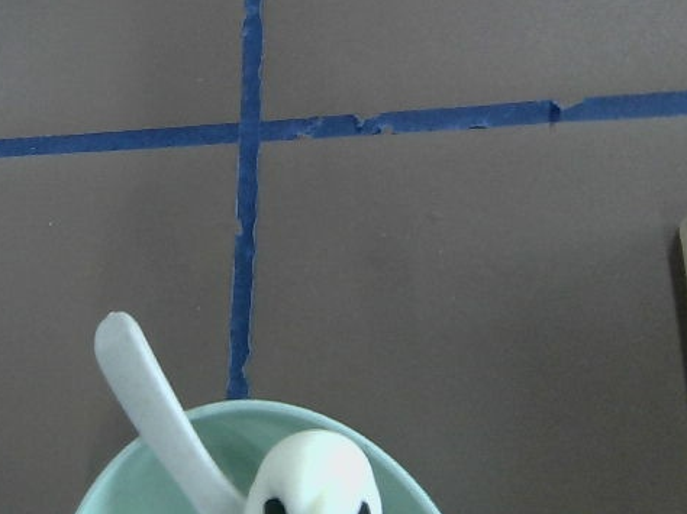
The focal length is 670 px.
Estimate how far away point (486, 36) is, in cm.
28.5
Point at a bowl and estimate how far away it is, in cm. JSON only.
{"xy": [132, 485], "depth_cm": 22.9}
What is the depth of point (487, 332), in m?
0.25
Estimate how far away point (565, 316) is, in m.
0.25
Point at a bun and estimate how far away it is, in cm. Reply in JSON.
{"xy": [313, 482], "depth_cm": 17.7}
